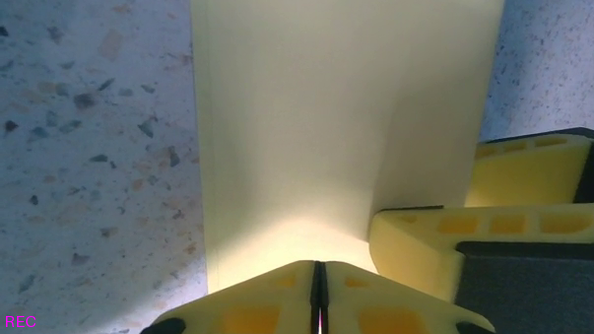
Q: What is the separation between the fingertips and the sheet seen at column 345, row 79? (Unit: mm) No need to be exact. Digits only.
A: 51
